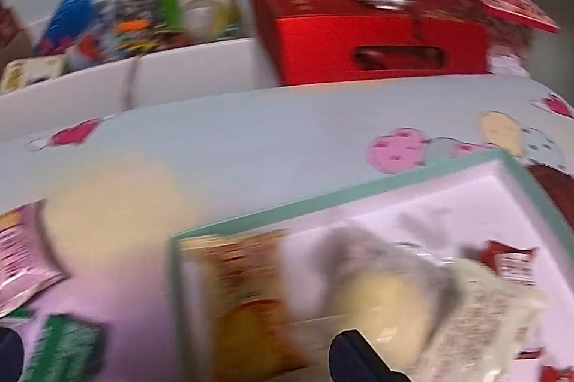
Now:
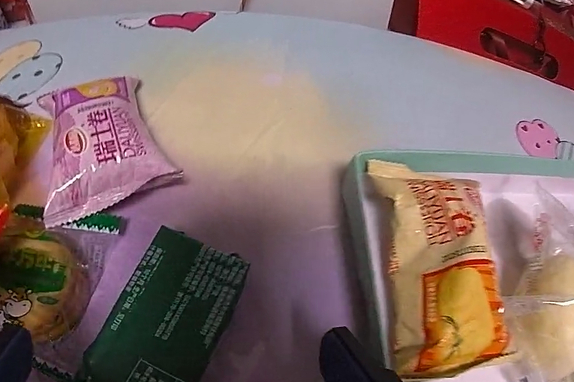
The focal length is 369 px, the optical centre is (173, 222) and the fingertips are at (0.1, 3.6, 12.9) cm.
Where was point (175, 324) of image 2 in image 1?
[55, 372]
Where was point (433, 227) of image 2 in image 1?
[222, 282]
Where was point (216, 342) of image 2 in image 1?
[84, 380]
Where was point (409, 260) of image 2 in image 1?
[211, 308]
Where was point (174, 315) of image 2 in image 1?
[54, 367]
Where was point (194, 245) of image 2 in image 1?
[65, 323]
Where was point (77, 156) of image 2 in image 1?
out of view
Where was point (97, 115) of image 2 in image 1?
[7, 242]
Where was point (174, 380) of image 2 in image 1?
out of view
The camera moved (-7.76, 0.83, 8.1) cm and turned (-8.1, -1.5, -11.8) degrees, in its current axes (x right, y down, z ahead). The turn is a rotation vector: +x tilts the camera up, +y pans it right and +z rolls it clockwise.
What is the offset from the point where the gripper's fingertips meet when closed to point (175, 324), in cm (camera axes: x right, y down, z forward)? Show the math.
Same point in image 1: (55, 372)
Lens distortion: too large to triangulate
Depth by eye ~ 13.0 cm
Right of the camera = (x - centre x) * depth / focal length = (175 - 173) * 13.0 / 369 = 0.1 cm
Down from the camera = (y - centre y) * depth / focal length = (324 - 222) * 13.0 / 369 = 3.6 cm
From the fingertips = (right, down, depth) - fingertips = (0.1, 3.6, 13.0) - (0.1, 3.6, 12.9) = (0.0, 0.0, 0.1) cm
Would the fingertips close on that exact spot? yes
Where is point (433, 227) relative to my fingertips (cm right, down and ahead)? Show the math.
Same point in image 1: (222, 282)
Lens distortion: too large to triangulate
Depth by eye ~ 12.4 cm
Right of the camera ~ 10.7 cm
Down from the camera ~ 0.2 cm
From the fingertips = (right, down, depth) - fingertips = (10.7, 0.2, 12.4) - (0.1, 3.6, 12.9) = (10.6, -3.4, -0.5) cm
Would the fingertips close on that exact spot? no
